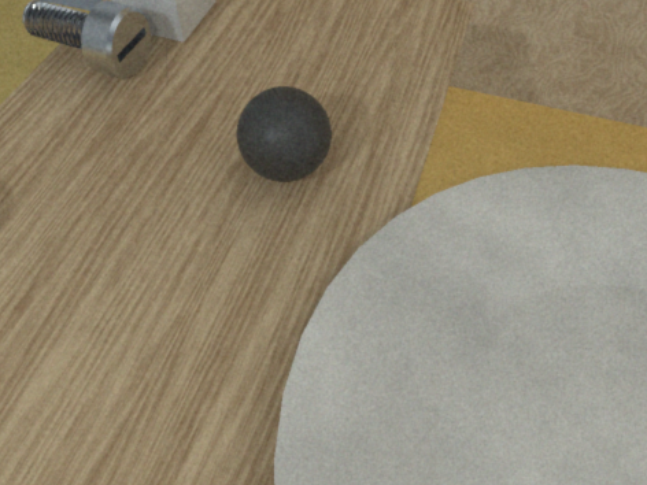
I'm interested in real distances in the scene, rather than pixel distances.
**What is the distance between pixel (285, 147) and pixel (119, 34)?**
About 4.7 in.

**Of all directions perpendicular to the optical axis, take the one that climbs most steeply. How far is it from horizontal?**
About 34 deg.

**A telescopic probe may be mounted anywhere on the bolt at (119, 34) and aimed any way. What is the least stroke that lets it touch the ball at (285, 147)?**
About 3.2 in.

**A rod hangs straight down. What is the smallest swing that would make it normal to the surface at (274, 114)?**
About 22 deg.

